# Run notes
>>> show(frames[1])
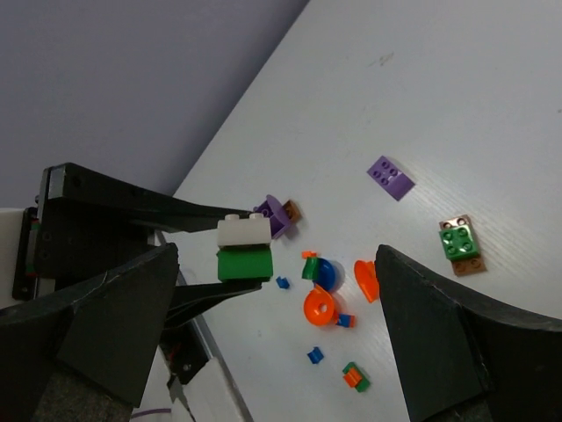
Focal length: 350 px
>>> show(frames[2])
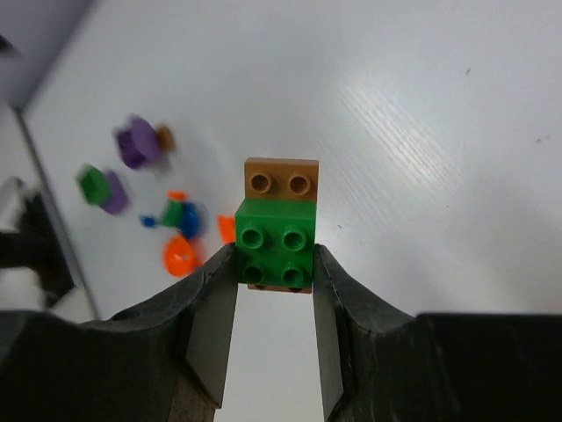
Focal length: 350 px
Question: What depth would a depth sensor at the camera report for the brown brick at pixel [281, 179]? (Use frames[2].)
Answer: About 145mm

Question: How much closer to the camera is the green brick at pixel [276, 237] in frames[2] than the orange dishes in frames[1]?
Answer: 332mm

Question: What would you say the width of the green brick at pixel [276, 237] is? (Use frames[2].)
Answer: About 30mm

